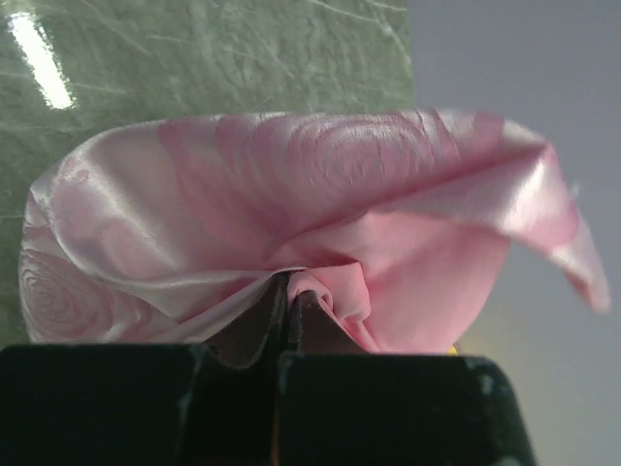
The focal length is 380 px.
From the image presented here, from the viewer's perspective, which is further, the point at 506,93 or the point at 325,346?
the point at 506,93

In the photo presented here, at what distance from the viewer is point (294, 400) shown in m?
0.032

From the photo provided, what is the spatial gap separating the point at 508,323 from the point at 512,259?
126 millimetres

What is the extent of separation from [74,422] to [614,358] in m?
0.671

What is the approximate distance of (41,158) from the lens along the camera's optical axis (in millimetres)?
298

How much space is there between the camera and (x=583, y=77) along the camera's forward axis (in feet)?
1.330

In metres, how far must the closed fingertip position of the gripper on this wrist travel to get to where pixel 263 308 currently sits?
0.045

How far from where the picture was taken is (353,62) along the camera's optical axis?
472 mm

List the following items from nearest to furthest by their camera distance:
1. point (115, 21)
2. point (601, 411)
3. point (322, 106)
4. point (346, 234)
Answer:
point (346, 234)
point (115, 21)
point (322, 106)
point (601, 411)

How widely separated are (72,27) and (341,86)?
0.944 ft

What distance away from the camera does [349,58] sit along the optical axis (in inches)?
18.41

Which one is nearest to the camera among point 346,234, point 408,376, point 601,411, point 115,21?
point 408,376

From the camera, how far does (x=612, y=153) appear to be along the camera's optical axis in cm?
41.6

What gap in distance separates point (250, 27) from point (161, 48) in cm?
9.5

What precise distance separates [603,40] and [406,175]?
0.390 m

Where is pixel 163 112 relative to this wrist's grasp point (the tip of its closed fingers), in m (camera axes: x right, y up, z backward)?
(-0.128, 0.131, -0.198)

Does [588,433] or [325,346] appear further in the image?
[588,433]

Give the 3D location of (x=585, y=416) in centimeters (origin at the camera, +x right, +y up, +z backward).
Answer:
(43.3, -28.3, -58.9)

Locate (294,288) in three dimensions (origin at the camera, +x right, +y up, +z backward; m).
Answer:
(-0.005, -0.017, -0.123)

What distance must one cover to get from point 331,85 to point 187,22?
7.17 inches

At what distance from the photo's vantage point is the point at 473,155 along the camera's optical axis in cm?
14.2

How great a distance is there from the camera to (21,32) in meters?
0.272

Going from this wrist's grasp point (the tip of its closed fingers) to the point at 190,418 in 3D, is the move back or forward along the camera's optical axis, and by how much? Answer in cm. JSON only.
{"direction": "back", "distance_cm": 11.3}

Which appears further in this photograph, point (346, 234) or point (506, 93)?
point (506, 93)

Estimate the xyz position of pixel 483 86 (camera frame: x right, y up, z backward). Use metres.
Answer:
(0.226, 0.192, -0.487)

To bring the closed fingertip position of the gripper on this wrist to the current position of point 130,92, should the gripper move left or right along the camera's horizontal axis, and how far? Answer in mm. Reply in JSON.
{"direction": "left", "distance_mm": 149}

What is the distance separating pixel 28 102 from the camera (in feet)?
0.933
